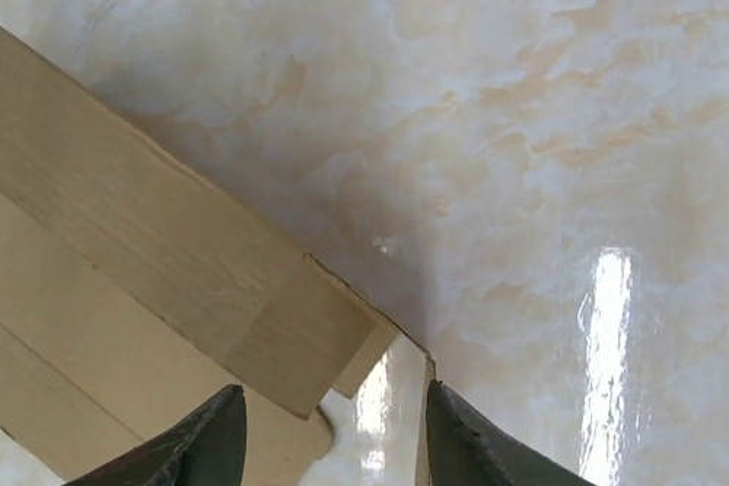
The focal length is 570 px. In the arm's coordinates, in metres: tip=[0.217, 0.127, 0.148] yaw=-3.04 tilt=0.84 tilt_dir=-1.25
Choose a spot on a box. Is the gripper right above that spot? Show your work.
Box: pixel (104, 304)
Where the gripper would land: (405, 341)
Offset right in the picture ≈ -0.167 m
Offset up in the picture ≈ 0.015 m
Picture right, in the arm's axes = (cos(yaw), sin(yaw)) = (cos(-3.04), sin(-3.04)) = (-0.995, -0.101)
Picture up, in the arm's axes = (-sin(yaw), cos(yaw)) = (0.101, -0.995)
Move = offset right · picture right + offset up · picture up = -0.167 · (-0.995, -0.101) + 0.015 · (0.101, -0.995) = (0.168, 0.002) m
Goal = tip + move = (0.217, 0.127) + (0.168, 0.002) = (0.385, 0.129) m
Distance to move = √(0.168² + 0.002²) = 0.168 m
Lined up (within 0.02 m)? 0.168 ≥ 0.02, so no
